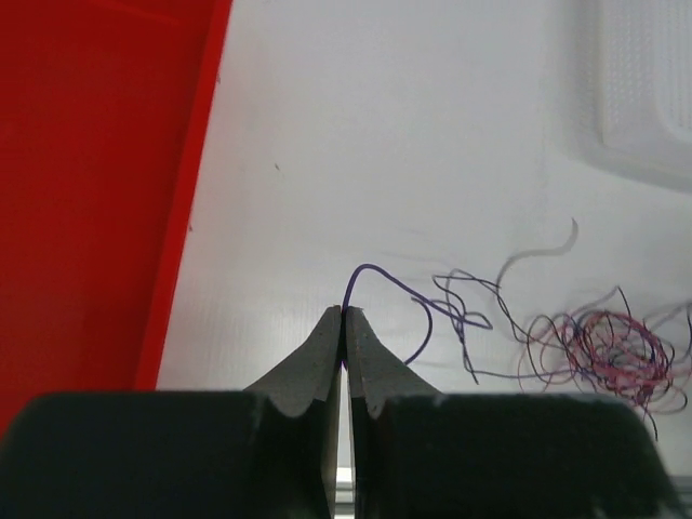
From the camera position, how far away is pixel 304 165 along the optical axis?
1.361 ft

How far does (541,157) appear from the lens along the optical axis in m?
0.476

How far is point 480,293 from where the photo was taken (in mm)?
434

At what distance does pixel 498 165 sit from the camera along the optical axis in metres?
0.462

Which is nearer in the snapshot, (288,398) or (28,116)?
(288,398)

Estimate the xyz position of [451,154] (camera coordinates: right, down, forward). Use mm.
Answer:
(128, -130, 452)

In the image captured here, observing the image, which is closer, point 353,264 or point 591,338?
point 353,264

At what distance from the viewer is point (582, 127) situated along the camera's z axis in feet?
1.632

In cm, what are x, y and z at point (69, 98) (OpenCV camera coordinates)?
(-24.0, -15.8, 37.4)

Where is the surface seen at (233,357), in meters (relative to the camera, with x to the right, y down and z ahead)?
(-0.093, 0.078, 0.378)

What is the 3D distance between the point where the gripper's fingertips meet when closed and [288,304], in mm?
248

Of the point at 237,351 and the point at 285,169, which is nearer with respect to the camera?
the point at 237,351

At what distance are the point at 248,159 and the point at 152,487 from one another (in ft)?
1.325

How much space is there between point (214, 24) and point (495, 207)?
1.074 ft

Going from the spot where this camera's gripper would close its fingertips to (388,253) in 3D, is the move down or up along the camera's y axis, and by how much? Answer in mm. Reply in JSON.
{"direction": "up", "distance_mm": 35}

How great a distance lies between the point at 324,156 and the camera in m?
0.421

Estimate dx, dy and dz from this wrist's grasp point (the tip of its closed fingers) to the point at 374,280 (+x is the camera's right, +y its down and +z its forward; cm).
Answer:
(4.1, -0.8, 26.4)

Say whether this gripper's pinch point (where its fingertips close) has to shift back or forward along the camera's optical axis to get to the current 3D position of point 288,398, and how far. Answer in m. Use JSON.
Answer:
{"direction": "back", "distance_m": 0.079}

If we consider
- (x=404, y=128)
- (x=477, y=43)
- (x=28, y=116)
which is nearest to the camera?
(x=28, y=116)

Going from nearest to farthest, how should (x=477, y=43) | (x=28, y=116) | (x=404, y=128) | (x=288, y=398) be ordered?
1. (x=288, y=398)
2. (x=28, y=116)
3. (x=404, y=128)
4. (x=477, y=43)

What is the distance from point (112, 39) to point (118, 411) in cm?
46.7

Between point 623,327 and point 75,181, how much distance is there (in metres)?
0.585

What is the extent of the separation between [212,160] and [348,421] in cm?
39.7

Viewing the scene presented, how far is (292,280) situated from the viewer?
0.397 meters

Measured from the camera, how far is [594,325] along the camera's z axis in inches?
17.89

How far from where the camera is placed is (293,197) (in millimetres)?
408

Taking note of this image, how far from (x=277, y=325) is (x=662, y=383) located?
0.445 meters
